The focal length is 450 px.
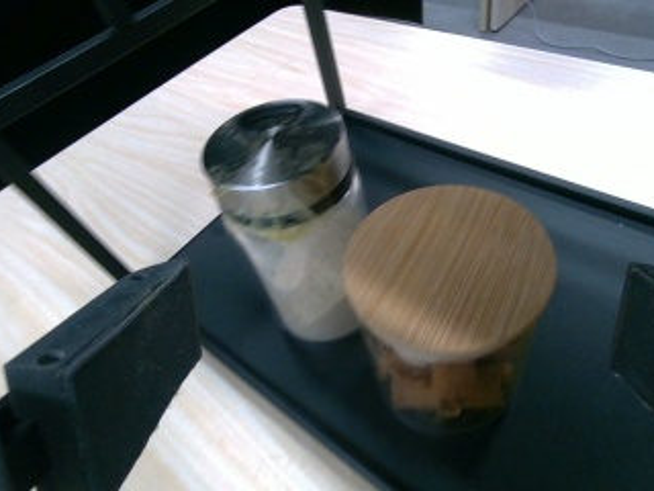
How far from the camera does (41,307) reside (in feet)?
1.135

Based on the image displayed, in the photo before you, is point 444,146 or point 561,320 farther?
point 444,146

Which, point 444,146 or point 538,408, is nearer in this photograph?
point 538,408

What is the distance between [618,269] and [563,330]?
5.8 cm

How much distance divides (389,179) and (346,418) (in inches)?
7.55

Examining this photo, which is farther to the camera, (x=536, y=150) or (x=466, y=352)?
(x=536, y=150)

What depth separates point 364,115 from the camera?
40.8 centimetres

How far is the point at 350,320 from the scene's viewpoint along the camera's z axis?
261mm

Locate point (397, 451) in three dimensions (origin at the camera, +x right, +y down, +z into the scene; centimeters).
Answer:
(3.6, 10.3, 22.0)

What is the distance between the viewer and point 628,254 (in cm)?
26.2

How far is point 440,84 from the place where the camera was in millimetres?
432

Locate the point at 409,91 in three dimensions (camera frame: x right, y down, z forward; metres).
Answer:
(0.083, -0.154, 0.436)

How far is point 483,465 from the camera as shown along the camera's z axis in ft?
0.674

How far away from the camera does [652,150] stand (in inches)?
12.49

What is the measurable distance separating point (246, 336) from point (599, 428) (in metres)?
0.203

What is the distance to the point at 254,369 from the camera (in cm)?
27.0

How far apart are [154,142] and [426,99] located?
0.277 meters
